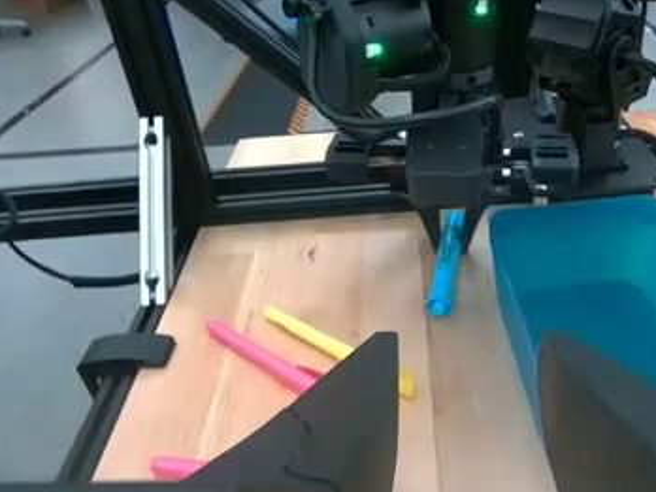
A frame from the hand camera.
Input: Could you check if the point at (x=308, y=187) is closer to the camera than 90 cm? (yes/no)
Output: Yes.
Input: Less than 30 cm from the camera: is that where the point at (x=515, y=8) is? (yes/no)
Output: No.
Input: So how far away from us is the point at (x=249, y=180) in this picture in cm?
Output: 60.5
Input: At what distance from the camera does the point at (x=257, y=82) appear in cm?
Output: 329.8
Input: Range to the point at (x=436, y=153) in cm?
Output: 38.4
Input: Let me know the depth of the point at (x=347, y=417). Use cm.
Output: 7.1
